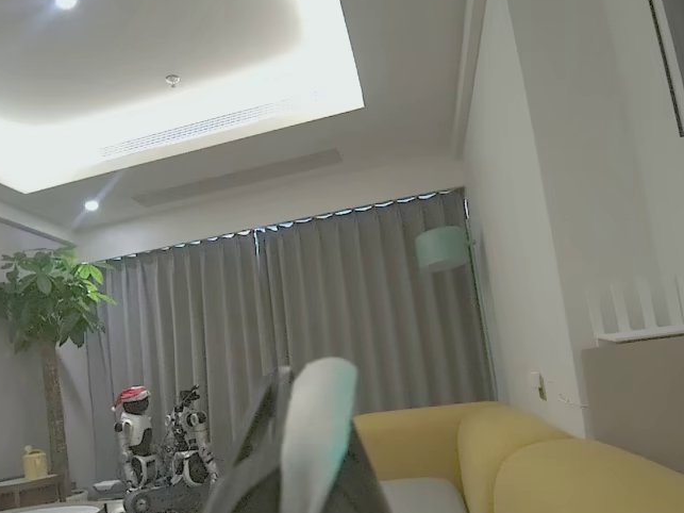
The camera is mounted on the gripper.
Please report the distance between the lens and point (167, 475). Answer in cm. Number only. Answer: 325.3
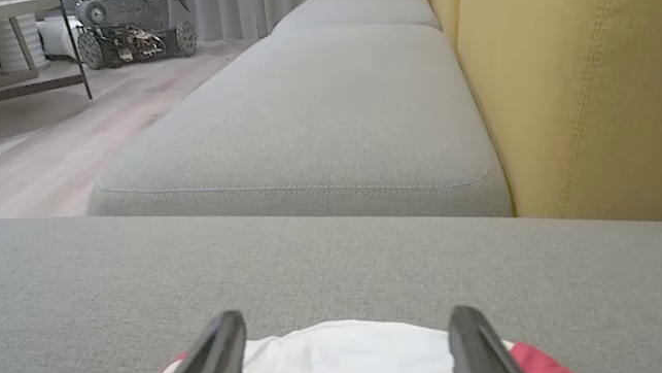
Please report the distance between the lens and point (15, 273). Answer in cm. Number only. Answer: 39.9
